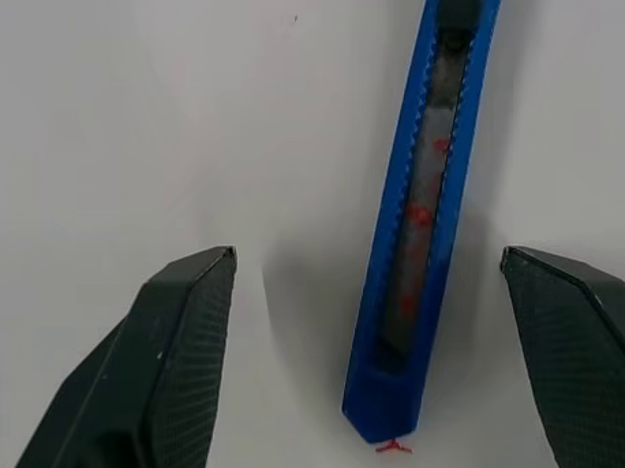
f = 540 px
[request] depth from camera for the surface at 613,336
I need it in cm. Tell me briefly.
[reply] That's 6.5 centimetres.
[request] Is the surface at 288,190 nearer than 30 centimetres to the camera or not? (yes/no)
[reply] yes
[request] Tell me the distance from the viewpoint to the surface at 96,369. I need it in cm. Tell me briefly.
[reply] Somewhere near 6.6 centimetres.
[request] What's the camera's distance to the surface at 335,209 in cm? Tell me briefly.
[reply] 12.2 centimetres, roughly.
